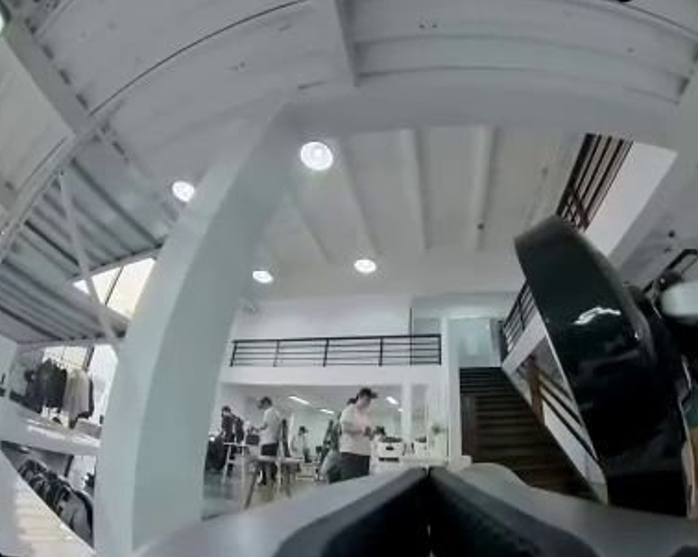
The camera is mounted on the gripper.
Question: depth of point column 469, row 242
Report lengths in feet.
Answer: Roughly 22.3 feet.

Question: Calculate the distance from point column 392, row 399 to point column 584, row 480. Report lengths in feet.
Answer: I'd say 14.0 feet.

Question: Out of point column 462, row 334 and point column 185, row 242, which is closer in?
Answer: Point column 185, row 242, I think.

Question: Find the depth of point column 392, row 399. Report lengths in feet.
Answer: Roughly 18.5 feet from the viewpoint.

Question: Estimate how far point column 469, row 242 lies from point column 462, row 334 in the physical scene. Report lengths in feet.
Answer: About 8.0 feet.

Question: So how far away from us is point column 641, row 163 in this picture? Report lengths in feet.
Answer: 4.2 feet or so.

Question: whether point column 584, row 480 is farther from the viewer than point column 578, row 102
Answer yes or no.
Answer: Yes.

